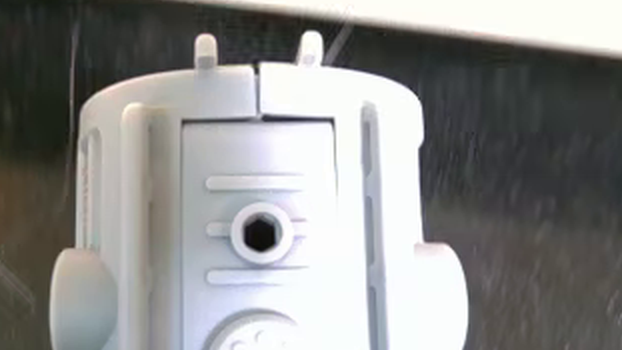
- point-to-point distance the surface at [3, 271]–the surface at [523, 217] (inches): 8.0
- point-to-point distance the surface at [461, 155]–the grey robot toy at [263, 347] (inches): 8.8
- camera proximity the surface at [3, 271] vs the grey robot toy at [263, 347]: grey robot toy at [263, 347]
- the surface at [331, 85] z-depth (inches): 3.2
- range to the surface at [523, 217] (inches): 10.8
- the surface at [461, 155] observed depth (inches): 11.1
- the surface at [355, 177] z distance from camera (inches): 3.1
